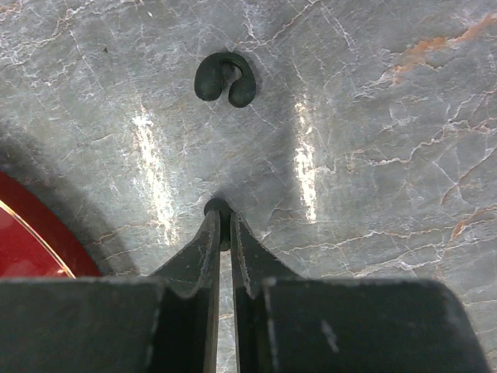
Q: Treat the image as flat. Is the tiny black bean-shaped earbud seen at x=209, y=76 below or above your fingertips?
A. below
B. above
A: B. above
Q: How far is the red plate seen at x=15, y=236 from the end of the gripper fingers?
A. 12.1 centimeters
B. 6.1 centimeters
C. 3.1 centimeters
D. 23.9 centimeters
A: A. 12.1 centimeters
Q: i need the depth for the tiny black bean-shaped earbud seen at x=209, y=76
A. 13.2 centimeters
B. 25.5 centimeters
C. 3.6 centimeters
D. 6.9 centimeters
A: A. 13.2 centimeters
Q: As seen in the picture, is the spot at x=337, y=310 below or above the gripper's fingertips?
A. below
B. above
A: A. below
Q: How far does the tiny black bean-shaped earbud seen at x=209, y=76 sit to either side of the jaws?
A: 0.7 centimeters to the left
